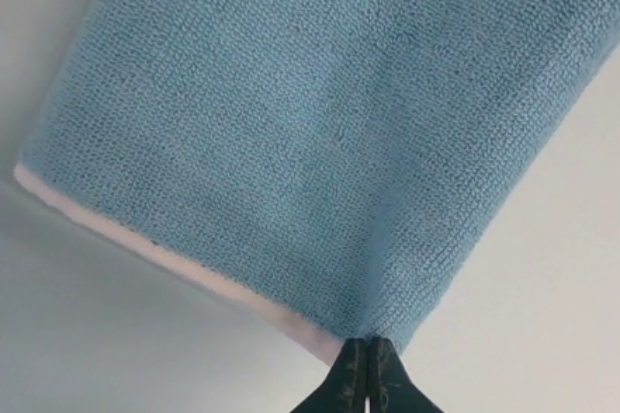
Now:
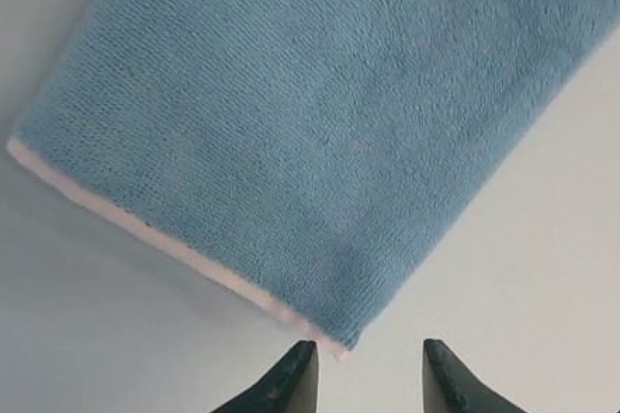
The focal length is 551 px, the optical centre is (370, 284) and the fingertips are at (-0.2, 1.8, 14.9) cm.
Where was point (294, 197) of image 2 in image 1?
[315, 201]
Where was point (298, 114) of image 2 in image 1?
[309, 109]
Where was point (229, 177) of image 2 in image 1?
[241, 185]
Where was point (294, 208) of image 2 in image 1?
[317, 215]
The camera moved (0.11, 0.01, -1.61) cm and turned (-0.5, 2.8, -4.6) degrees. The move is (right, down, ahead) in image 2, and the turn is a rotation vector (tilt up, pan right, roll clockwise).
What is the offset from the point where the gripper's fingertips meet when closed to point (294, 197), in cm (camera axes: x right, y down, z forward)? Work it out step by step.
In image 1: (315, 201)
Lens distortion: small
Corrected for the turn = (315, 201) rotated by (0.5, -2.8, 4.6) degrees = (295, 190)
Disparity in y = 190 - 197 = -7 px, too small to triangulate
Estimated depth ≈ 17.7 cm
Right of the camera = (x - centre x) · depth / focal length = (294 - 370) · 17.7 / 551 = -2.4 cm
Down from the camera = (y - centre y) · depth / focal length = (197 - 284) · 17.7 / 551 = -2.8 cm
From the fingertips = (right, down, depth) - fingertips = (-2.4, -2.8, 17.7) - (-0.2, 1.8, 14.9) = (-2.2, -4.6, 2.8) cm
Between the fingers? no
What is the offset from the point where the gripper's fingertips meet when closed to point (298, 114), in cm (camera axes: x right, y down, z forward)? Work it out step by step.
In image 1: (309, 109)
Lens distortion: small
Corrected for the turn = (309, 109) rotated by (0.5, -2.8, 4.6) degrees = (296, 97)
Disparity in y = 97 - 114 = -17 px
Pixels from centre = 97 - 284 = -187 px
Depth = (focal length · move down - pixels from centre · move ahead) / disparity = (551 · 0.01 - (-187) · (-1.61)) / (-17) = (5.51 - 301.07) / (-17) = -295.56 / (-17) = 17.4 cm
Right of the camera = (x - centre x) · depth / focal length = (298 - 370) · 17.4 / 551 = -2.3 cm
Down from the camera = (y - centre y) · depth / focal length = (114 - 284) · 17.4 / 551 = -5.4 cm
From the fingertips = (right, down, depth) - fingertips = (-2.3, -5.4, 17.4) - (-0.2, 1.8, 14.9) = (-2.1, -7.2, 2.5) cm
Between the fingers? no
